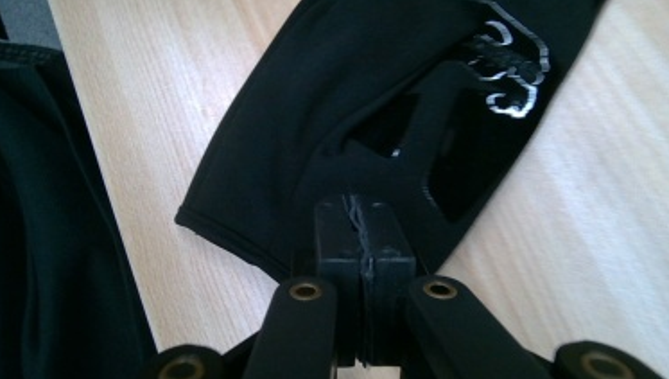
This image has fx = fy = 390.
Who's farther from the camera here, point [639, 155] or point [176, 124]?
Answer:
point [176, 124]
How far is point [104, 54] from me, looking through this camera in inches?
Answer:
6.8
Depth-wise, which is further back, point [155, 142] or point [605, 166]?
Answer:
point [155, 142]
